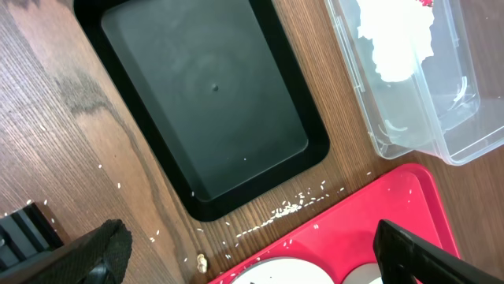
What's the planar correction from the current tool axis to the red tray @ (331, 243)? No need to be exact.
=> 12cm right; 22cm down
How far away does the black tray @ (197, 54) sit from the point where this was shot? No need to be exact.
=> 30cm
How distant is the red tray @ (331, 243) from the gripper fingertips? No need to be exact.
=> 32cm
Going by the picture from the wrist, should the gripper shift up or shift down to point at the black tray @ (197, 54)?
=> up
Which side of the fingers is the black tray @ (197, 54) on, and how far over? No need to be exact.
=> 7cm left
